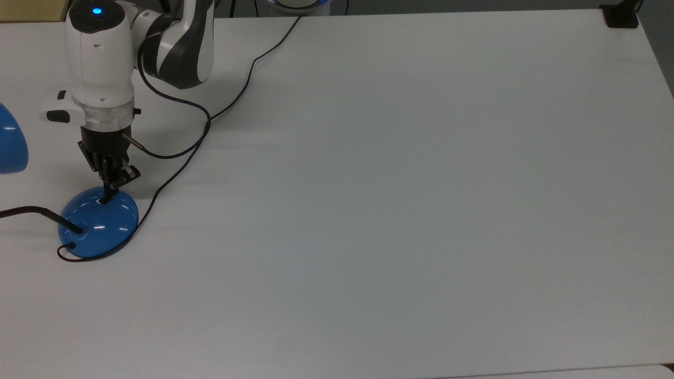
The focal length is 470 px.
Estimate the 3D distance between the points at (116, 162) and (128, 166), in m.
0.019
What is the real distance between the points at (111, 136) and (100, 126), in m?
0.030
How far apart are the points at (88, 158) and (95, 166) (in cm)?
2.4
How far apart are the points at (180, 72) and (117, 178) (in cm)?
24.9
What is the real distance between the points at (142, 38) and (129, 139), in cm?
17.2
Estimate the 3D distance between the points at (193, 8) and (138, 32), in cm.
8.9
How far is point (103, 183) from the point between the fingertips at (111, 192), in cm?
3.2
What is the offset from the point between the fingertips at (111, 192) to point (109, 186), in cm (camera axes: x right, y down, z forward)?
1.0, -1.2, -2.8
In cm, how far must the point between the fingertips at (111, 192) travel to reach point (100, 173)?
5.3
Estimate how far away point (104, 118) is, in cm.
69.6
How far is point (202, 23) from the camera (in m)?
0.701
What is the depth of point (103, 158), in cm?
79.3
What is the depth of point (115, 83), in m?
0.664
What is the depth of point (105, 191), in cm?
85.4
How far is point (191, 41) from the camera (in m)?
0.695
